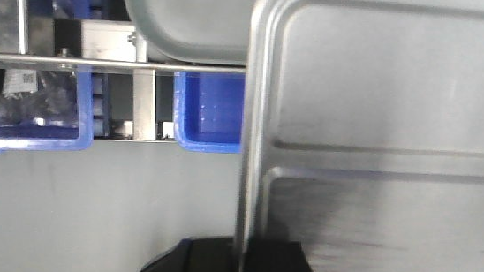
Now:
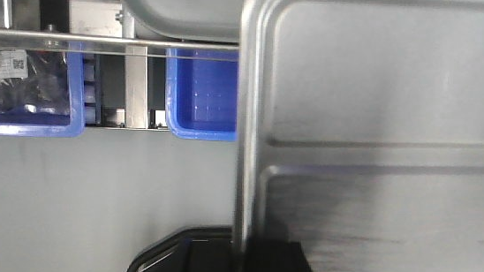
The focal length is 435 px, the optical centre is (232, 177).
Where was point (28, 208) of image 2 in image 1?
[37, 221]
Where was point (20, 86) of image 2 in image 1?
[30, 99]
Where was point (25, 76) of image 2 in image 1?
[34, 90]
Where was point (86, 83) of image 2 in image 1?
[94, 96]
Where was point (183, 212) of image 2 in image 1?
[189, 223]
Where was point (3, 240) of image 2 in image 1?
[13, 253]
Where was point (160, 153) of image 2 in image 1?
[166, 165]
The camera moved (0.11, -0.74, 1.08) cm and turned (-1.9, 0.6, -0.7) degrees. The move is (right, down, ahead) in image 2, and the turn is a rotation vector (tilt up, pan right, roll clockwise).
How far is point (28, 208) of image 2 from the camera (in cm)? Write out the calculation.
Match in image 1: (37, 221)
Lens distortion: small
Without the rotation = (37, 221) rotated by (1.9, -0.6, 0.7) degrees = (32, 204)
Parallax in x = 32 - 28 = 4 px, too small to triangulate
Depth ≈ 92.4 cm
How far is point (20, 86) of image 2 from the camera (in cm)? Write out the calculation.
Match in image 1: (30, 99)
Lens distortion: small
Without the rotation = (30, 99) rotated by (1.9, -0.6, 0.7) degrees = (24, 81)
Parallax in y = 81 - 86 = -5 px, too small to triangulate
Depth ≈ 72.0 cm
